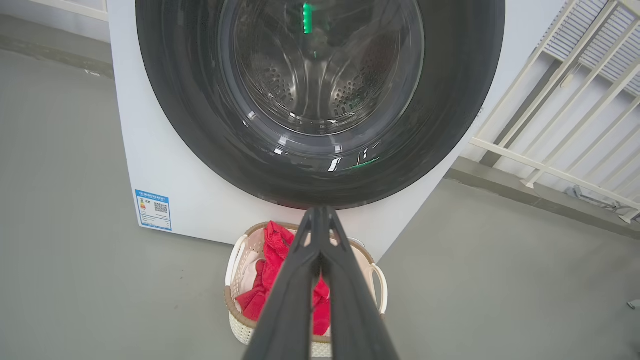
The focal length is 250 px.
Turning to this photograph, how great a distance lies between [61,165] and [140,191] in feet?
0.916

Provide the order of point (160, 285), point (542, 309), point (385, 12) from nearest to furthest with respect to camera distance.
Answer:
point (385, 12)
point (160, 285)
point (542, 309)

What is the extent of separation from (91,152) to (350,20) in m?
0.732

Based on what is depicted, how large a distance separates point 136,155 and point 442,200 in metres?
1.295

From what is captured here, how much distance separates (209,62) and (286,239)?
361mm

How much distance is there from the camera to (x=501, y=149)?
4.659 ft

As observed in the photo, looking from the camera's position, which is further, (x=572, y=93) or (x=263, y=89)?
(x=572, y=93)

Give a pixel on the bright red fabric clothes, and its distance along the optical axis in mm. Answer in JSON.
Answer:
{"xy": [272, 244], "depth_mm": 507}

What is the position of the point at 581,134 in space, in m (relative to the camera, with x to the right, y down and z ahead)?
(1.526, -0.343, 1.349)

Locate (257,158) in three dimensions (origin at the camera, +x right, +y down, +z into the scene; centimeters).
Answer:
(-11.4, -6.0, 43.6)

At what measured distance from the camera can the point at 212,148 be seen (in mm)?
415

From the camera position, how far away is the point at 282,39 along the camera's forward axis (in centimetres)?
36.5

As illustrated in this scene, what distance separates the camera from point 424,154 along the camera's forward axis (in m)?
0.411

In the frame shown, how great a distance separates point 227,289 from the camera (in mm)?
436

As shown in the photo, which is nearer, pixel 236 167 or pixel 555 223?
pixel 236 167

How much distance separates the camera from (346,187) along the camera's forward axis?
45.2cm

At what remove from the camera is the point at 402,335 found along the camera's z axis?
24.01 inches

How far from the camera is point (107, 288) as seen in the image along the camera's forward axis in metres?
0.436
